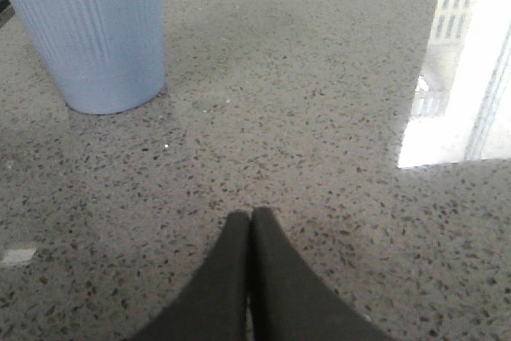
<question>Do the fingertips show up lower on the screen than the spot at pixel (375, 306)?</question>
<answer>No.</answer>
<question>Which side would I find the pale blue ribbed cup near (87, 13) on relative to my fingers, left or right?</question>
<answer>Left, as far as I can tell.</answer>
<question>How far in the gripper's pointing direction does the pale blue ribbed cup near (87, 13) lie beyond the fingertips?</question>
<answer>9.3 cm from the fingertips.</answer>
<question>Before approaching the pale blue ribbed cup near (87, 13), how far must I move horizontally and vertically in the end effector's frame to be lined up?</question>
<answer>The gripper should go 7.2 cm left and 5.3 cm up.</answer>
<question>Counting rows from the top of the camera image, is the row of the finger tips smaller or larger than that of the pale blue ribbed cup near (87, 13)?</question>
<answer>The row number is larger for the finger tips.</answer>
